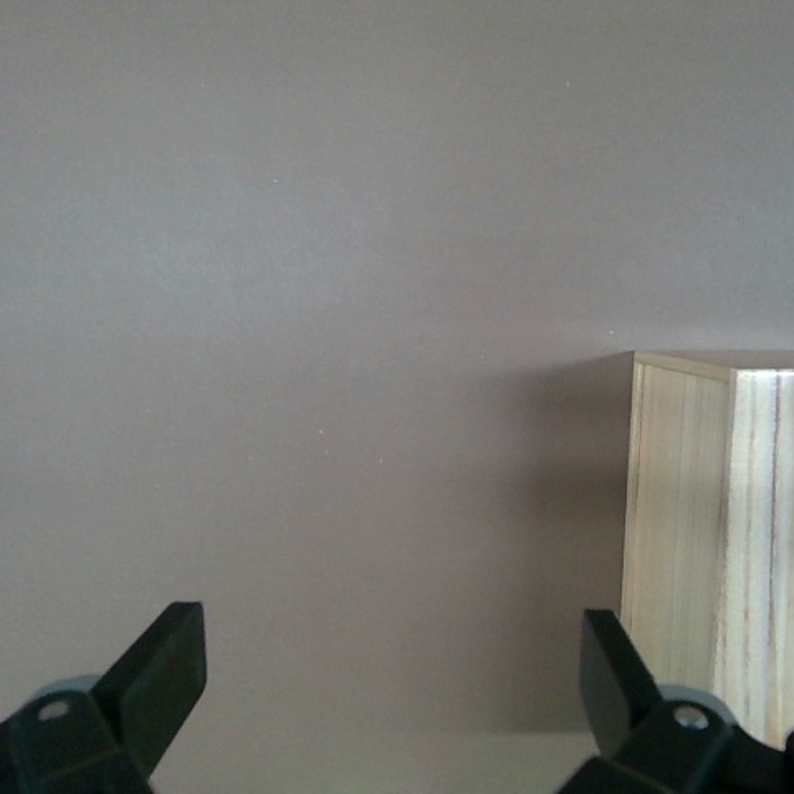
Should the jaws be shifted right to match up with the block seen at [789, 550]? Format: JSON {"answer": true}
